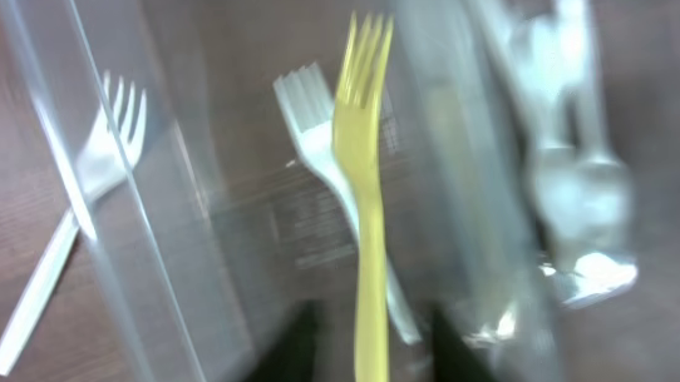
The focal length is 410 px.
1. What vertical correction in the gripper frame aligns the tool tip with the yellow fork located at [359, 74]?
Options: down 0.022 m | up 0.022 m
up 0.022 m
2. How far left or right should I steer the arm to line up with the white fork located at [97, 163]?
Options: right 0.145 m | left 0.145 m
left 0.145 m
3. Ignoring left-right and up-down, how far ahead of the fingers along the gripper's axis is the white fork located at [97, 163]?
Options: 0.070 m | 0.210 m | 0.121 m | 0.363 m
0.121 m
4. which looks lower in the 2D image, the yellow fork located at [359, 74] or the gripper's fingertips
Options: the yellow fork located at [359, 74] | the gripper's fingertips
the gripper's fingertips
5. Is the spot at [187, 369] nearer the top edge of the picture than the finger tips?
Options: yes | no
no
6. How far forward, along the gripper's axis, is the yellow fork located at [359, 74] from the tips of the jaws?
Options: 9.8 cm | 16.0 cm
16.0 cm
